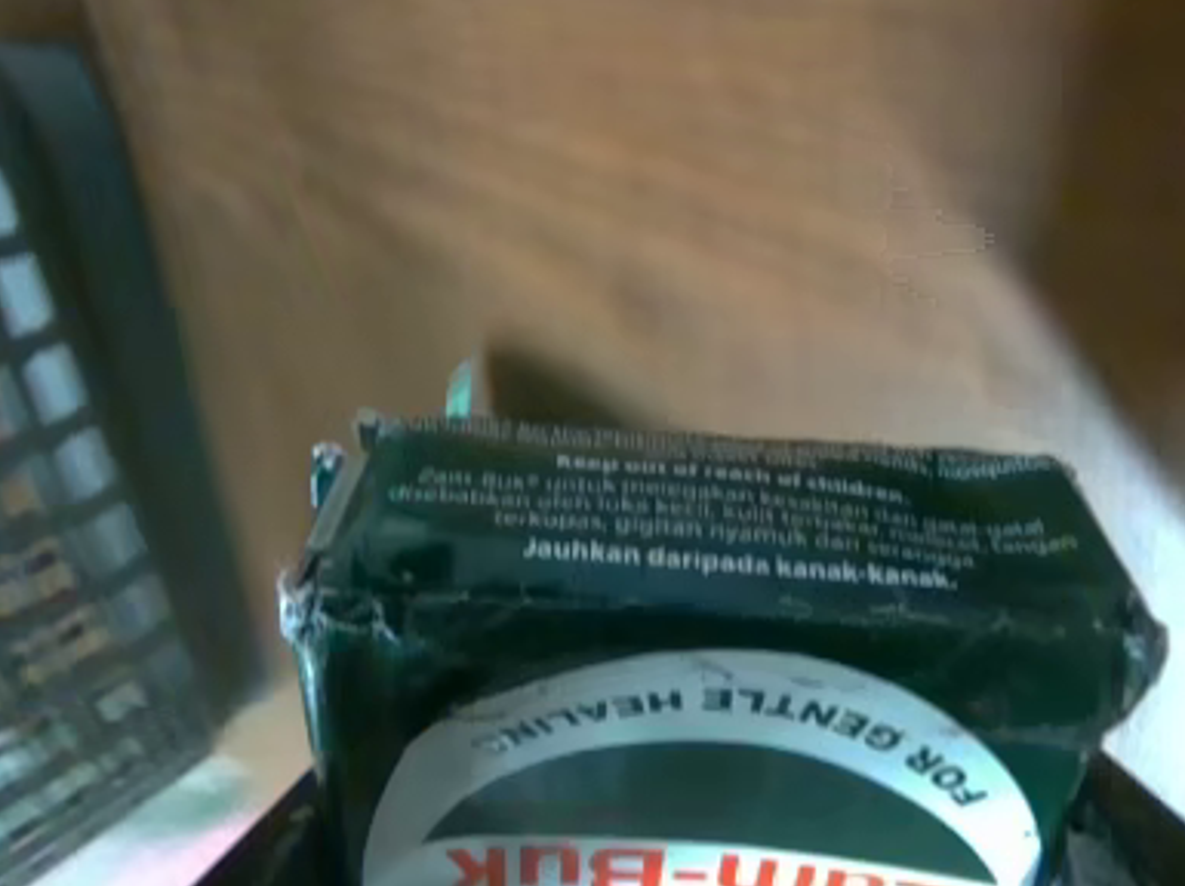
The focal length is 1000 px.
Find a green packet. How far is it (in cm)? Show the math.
Position in the image: (718, 672)
Endpoints: (308, 717), (1115, 721)
Span in pixels = sqrt((1115 - 308)**2 + (721 - 717)**2) = 807 px
True span ~ 5.3 cm
Distance from the camera = focal length * true span / span in pixels = 1000 * 5.3 / 807 = 6.6 cm
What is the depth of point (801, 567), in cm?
6.7
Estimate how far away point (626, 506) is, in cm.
7.1
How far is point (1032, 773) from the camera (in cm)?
6.7
